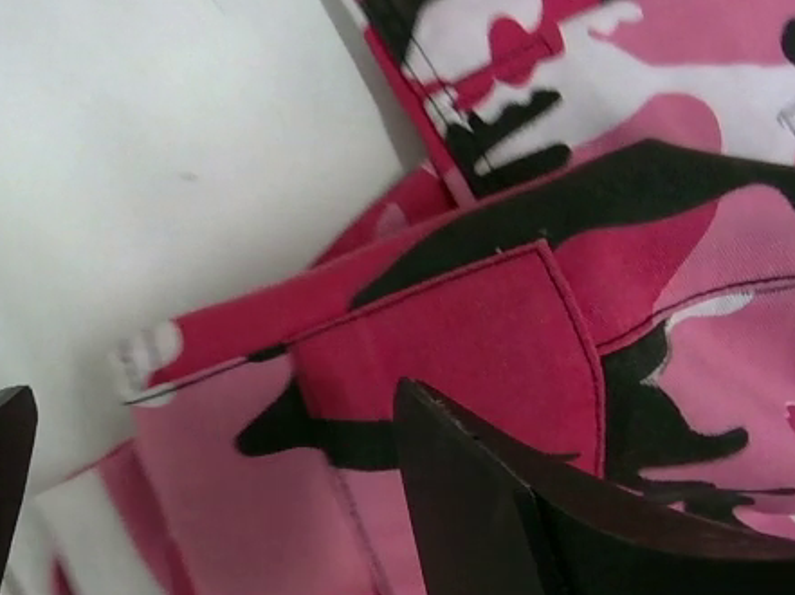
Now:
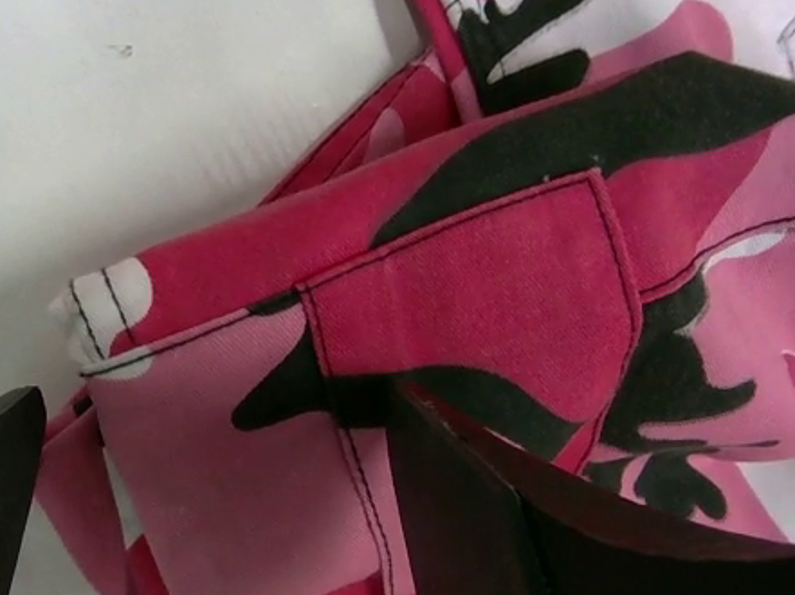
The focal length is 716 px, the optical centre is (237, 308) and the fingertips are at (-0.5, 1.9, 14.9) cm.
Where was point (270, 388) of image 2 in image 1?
[266, 421]
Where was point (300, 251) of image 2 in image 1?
[290, 314]
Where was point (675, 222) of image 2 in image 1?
[624, 284]
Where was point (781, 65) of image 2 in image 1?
[783, 139]
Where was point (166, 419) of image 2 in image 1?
[184, 440]
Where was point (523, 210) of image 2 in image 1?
[481, 277]
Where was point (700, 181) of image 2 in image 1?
[647, 247]
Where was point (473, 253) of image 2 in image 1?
[439, 314]
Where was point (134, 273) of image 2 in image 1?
[166, 330]
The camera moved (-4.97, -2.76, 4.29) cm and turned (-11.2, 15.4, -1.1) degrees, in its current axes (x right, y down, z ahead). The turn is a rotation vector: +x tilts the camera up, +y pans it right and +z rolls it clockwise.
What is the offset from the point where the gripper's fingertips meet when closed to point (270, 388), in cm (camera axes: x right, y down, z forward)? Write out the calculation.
Same point in image 1: (266, 421)
Lens distortion: small
Without the rotation = (266, 421) rotated by (11.2, -15.4, 1.1) degrees = (70, 279)
Parallax in x = 70 - 270 = -200 px
Pixels from centre = 70 - 237 = -167 px
Depth = (focal length * move right - pixels from centre * move ahead) / parallax = (716 * (-4.97) - (-167) * 4.29) / (-200) = (-3558.52 - (-716.43)) / (-200) = -2842.09 / (-200) = 14.2 cm
Right of the camera = (x - centre x) * depth / focal length = (270 - 237) * 14.2 / 716 = 0.7 cm
Down from the camera = (y - centre y) * depth / focal length = (388 - 308) * 14.2 / 716 = 1.6 cm
Offset = (right, down, depth) - fingertips = (0.7, 1.6, 14.2) - (-0.5, 1.9, 14.9) = (1.2, -0.3, -0.7) cm
Would the fingertips close on that exact spot? yes
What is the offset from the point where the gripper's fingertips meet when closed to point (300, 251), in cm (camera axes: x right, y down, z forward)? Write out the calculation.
Same point in image 1: (290, 314)
Lens distortion: small
Without the rotation = (290, 314) rotated by (11.2, -15.4, 1.1) degrees = (96, 170)
Parallax in x = 96 - 300 = -204 px
Pixels from centre = 96 - 237 = -141 px
Depth = (focal length * move right - pixels from centre * move ahead) / parallax = (716 * (-4.97) - (-141) * 4.29) / (-204) = (-3558.52 - (-604.89)) / (-204) = -2953.63 / (-204) = 14.5 cm
Right of the camera = (x - centre x) * depth / focal length = (300 - 237) * 14.5 / 716 = 1.3 cm
Down from the camera = (y - centre y) * depth / focal length = (251 - 308) * 14.5 / 716 = -1.2 cm
Offset = (right, down, depth) - fingertips = (1.3, -1.2, 14.5) - (-0.5, 1.9, 14.9) = (1.8, -3.1, -0.4) cm
Would the fingertips close on that exact spot? no
